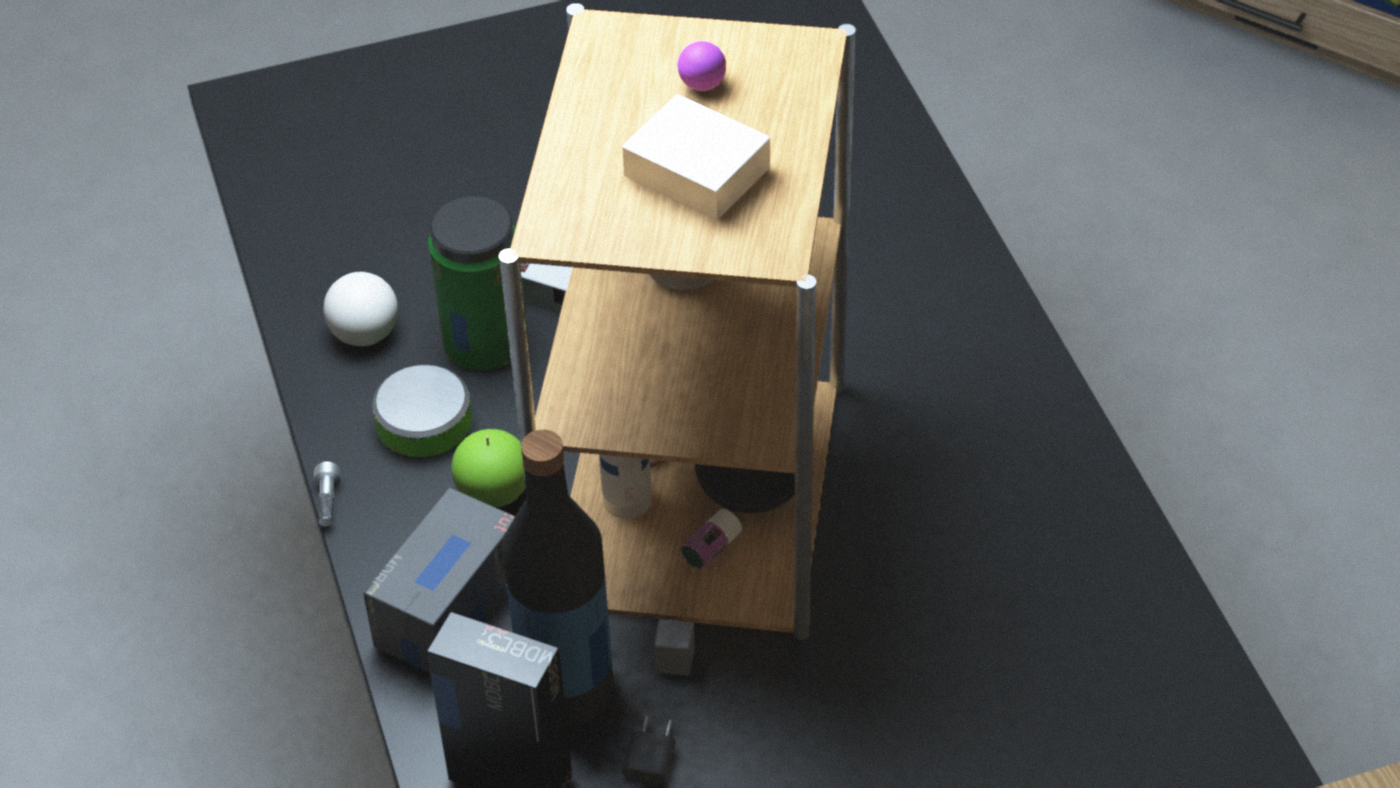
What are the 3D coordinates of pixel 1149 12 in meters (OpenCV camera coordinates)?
(0.672, -0.570, 3.819)

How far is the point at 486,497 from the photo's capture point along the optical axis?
2161 millimetres

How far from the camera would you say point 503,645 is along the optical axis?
1885 mm

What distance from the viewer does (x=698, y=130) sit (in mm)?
1854

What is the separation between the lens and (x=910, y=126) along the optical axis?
2.508 metres

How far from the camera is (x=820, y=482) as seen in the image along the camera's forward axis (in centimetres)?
219.9

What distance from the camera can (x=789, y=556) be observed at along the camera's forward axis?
2.145 m

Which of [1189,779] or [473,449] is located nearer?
[1189,779]

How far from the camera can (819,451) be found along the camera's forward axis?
222.2 cm

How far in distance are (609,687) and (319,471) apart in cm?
34.2

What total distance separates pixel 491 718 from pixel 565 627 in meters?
0.090

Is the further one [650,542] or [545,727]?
[650,542]

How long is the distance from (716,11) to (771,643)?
2.641ft

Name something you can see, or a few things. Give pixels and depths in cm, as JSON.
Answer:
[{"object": "jar", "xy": [472, 280], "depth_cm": 220.9}, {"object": "box", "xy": [439, 577], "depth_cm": 205.3}]

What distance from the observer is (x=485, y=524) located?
2.089 m

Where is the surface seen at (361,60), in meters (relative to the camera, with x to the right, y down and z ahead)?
(-0.343, -0.338, 2.591)

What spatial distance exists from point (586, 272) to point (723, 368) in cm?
15.5

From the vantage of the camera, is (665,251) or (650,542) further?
(650,542)
